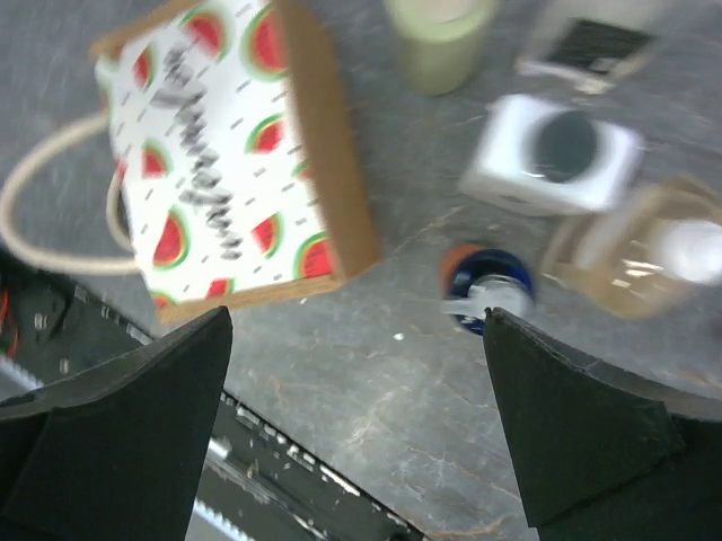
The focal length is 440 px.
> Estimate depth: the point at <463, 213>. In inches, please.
around 15.7 inches
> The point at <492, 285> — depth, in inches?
around 9.5 inches
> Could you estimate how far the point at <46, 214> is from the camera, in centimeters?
around 45.4 centimeters
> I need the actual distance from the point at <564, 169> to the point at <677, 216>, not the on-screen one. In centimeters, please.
around 7.0 centimeters
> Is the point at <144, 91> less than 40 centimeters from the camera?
yes
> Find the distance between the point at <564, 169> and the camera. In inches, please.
around 8.6 inches
